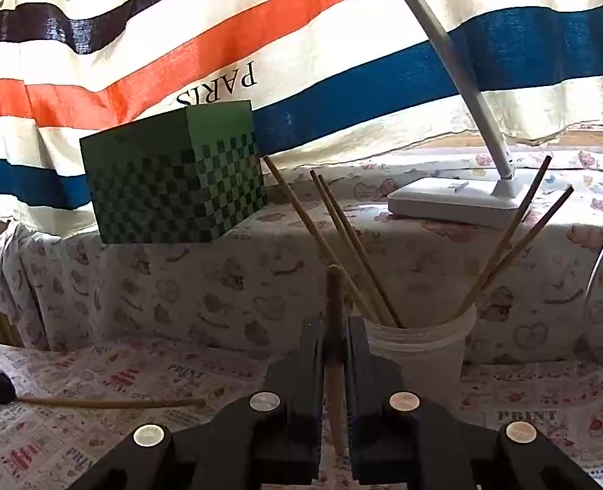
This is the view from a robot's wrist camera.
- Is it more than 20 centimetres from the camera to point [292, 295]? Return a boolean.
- True
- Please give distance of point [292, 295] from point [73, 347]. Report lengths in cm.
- Best guess: 45.0 centimetres.
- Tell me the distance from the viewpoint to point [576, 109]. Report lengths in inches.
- Its depth is about 10.1 inches.
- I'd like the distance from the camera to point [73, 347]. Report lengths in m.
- Depth: 0.557 metres.
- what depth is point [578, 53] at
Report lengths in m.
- Roughly 0.239 metres from the viewpoint.
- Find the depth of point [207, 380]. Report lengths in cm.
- Its depth is about 37.9 centimetres.
